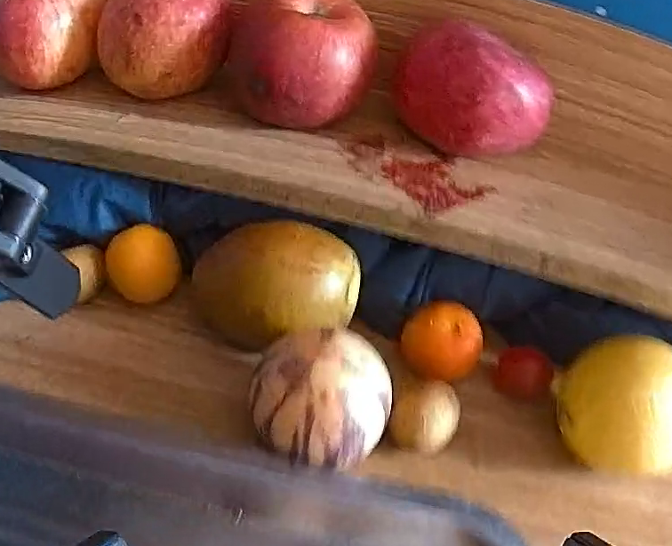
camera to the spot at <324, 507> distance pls 216 millimetres.
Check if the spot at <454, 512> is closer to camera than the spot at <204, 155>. Yep.
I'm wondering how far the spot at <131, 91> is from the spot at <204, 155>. 62 millimetres.
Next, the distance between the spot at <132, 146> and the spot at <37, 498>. 152 millimetres.
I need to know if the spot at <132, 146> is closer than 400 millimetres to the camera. Yep.
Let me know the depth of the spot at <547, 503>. 238 millimetres.
